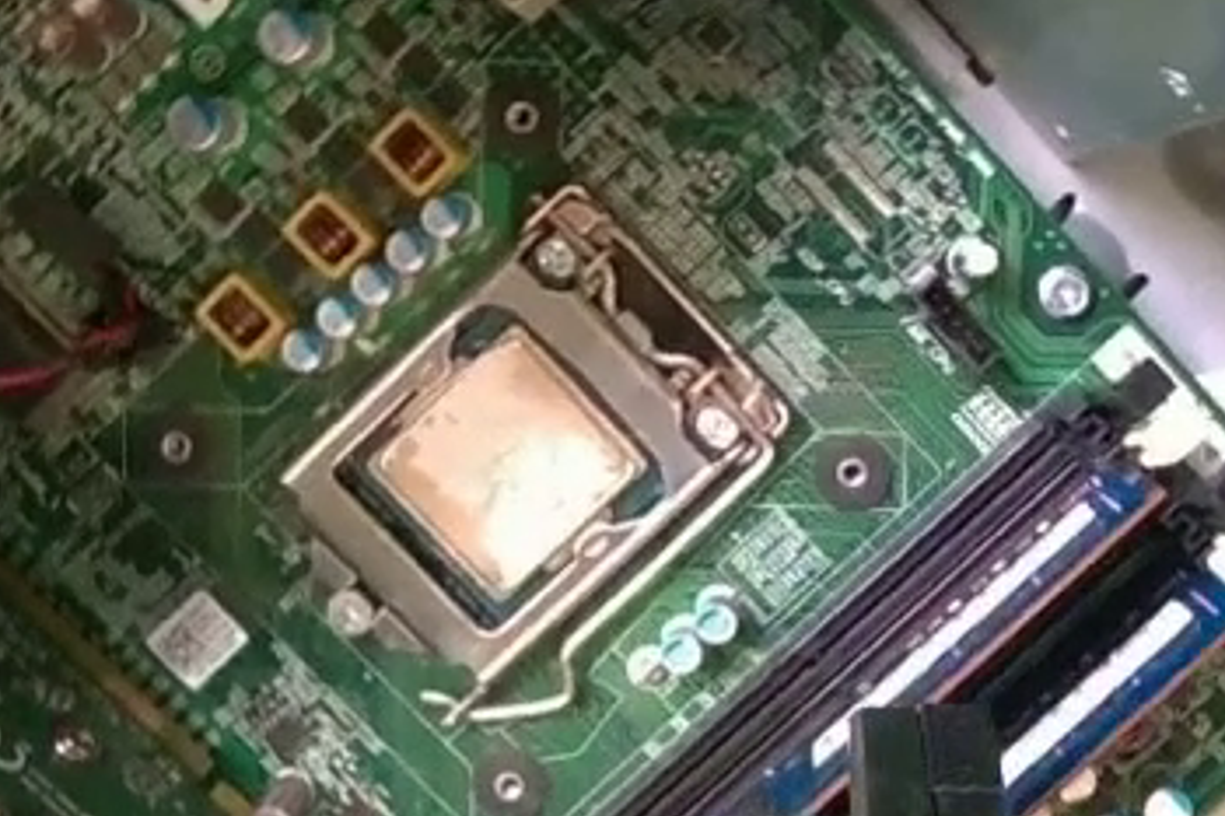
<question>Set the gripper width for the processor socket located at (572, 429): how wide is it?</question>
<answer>It's about 6.8 cm across.</answer>
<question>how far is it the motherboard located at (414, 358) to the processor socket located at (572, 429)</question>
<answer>approx 2.7 cm</answer>
